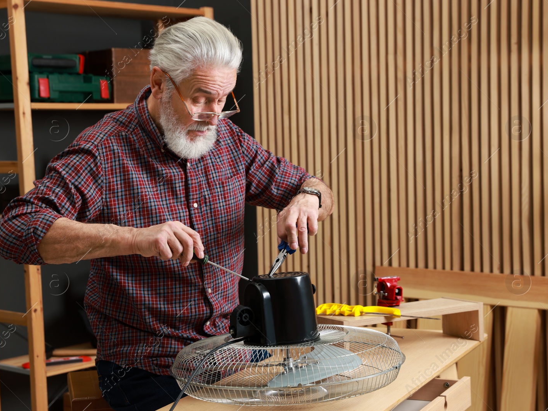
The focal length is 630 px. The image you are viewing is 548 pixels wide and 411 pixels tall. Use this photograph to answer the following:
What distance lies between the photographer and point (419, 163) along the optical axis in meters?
3.37

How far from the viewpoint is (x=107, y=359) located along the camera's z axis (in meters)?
2.08

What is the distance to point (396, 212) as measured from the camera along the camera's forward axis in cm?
347

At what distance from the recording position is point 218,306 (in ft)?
6.96

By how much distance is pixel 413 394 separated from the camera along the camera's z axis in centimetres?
201

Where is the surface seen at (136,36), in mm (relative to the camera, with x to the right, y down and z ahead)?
(-901, -1106, 4129)

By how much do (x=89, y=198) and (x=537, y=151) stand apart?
214 cm

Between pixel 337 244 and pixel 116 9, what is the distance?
188 centimetres

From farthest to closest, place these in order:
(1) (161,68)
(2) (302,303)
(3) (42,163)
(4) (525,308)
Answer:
(3) (42,163) → (4) (525,308) → (1) (161,68) → (2) (302,303)

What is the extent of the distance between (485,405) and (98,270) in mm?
2131

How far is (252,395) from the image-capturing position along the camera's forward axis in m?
1.58

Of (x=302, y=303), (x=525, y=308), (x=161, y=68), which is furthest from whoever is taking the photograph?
(x=525, y=308)

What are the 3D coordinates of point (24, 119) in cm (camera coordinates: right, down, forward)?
(-126, -43, 320)

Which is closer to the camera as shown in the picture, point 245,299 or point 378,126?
point 245,299

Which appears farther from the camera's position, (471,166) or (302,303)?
(471,166)

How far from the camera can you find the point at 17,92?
3.17 m

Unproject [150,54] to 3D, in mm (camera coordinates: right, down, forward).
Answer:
(-407, -496, 2076)

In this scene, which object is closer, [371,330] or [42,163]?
[371,330]

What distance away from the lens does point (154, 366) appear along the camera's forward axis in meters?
1.99

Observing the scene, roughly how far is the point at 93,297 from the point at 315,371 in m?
0.91

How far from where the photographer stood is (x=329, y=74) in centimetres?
369

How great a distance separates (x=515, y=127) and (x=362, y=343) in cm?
190

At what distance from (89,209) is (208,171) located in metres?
0.44
